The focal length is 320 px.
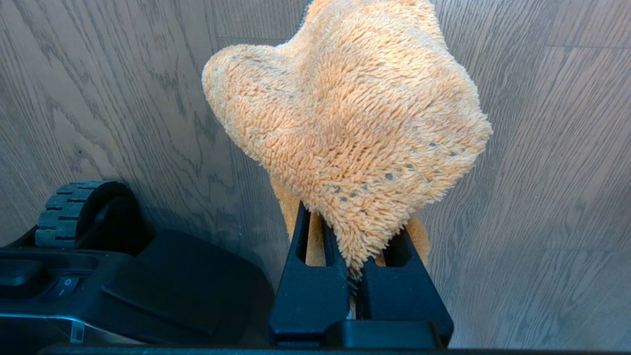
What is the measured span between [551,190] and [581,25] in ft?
0.534

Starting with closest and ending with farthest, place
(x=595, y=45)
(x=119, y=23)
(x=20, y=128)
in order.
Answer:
(x=595, y=45), (x=119, y=23), (x=20, y=128)

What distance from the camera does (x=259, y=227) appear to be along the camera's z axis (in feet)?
1.507

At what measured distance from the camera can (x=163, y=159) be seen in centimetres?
42.5

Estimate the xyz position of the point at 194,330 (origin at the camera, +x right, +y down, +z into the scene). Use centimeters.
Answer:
(-13.3, 16.4, 34.2)

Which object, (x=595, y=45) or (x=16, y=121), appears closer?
(x=595, y=45)

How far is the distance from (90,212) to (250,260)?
0.736 ft

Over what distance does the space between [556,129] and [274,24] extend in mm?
301

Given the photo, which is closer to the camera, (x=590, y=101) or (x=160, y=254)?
(x=590, y=101)

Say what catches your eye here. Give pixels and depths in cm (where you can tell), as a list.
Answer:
- orange fluffy cloth (355, 113)
- wheel (74, 211): 37.1 cm

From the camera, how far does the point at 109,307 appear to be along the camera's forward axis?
0.985 feet

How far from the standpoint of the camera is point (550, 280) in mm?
398

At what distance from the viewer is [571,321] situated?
42.5 cm

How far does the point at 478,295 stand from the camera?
425 millimetres

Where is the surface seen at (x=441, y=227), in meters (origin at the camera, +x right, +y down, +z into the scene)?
(0.150, 0.058, 0.381)

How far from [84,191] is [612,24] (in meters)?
0.572

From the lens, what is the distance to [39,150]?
1.448 feet

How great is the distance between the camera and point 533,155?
32.4 cm
